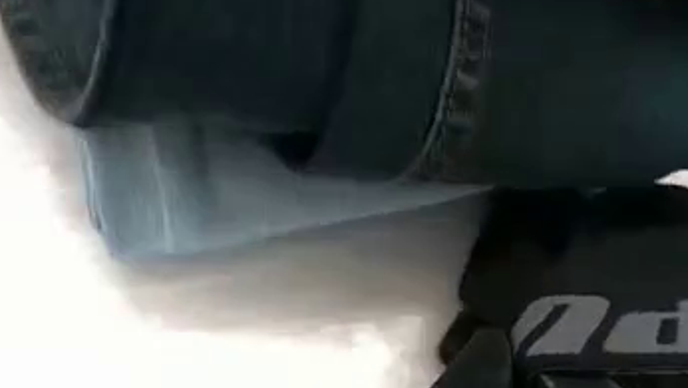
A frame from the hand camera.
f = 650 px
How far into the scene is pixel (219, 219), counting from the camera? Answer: 207 mm
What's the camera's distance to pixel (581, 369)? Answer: 82 mm
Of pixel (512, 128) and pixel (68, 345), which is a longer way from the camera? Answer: pixel (68, 345)
